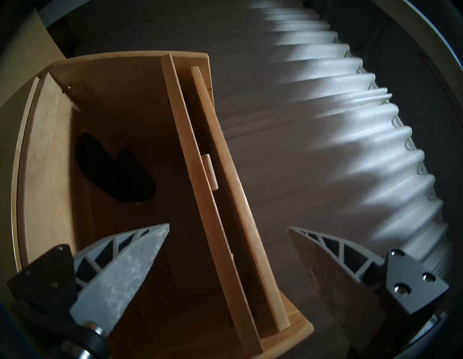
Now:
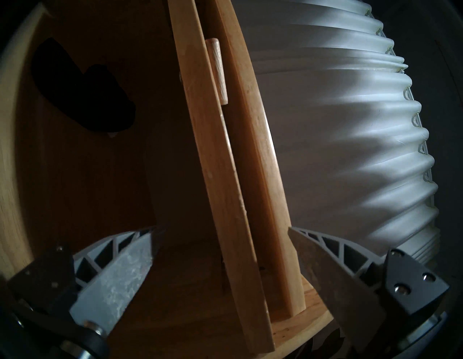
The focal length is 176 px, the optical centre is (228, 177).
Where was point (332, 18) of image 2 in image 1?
[313, 69]
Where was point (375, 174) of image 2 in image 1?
[378, 205]
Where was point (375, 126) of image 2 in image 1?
[369, 161]
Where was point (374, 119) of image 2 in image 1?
[367, 154]
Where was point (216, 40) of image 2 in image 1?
[207, 155]
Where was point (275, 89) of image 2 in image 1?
[269, 143]
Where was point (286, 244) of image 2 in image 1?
[266, 276]
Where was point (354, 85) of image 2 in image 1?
[342, 127]
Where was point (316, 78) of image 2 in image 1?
[305, 128]
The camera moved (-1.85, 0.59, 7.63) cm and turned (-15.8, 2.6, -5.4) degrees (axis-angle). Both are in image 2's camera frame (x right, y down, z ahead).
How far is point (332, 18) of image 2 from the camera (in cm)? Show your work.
In image 1: (313, 69)
Lens distortion: too large to triangulate
Depth ≈ 107.1 cm
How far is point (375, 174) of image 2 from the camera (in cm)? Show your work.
In image 1: (378, 205)
Lens distortion: too large to triangulate
Depth ≈ 110.0 cm
